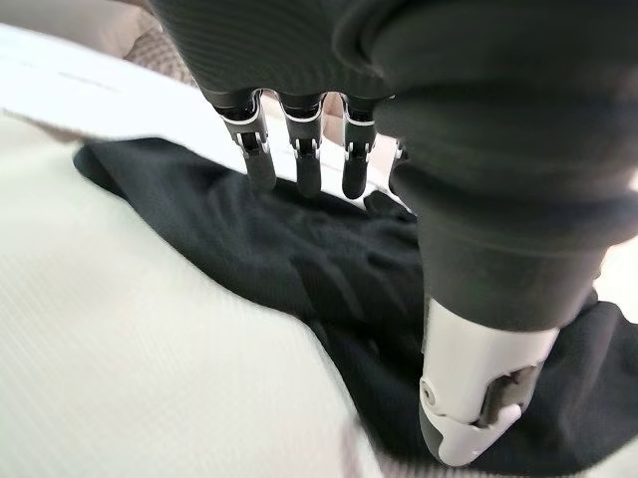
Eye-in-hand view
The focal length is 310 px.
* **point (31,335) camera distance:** 0.084 m
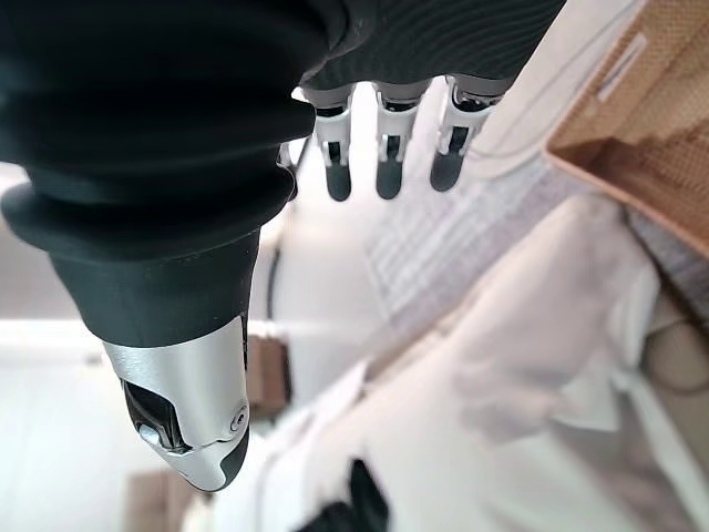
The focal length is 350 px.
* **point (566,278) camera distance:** 0.432 m
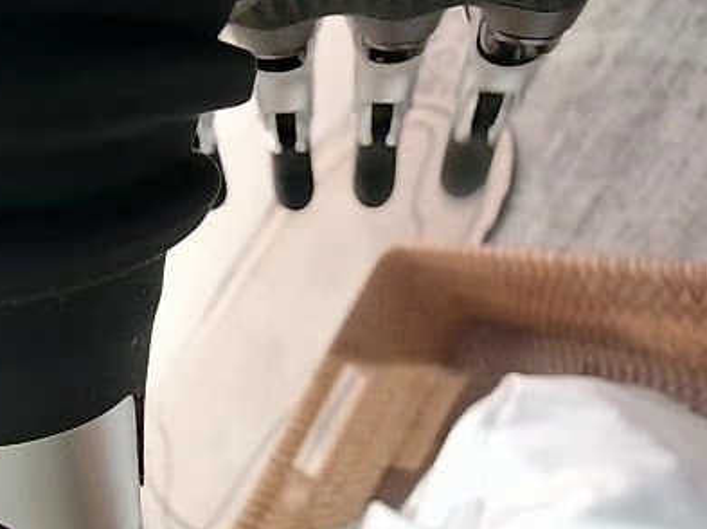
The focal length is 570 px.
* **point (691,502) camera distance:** 0.255 m
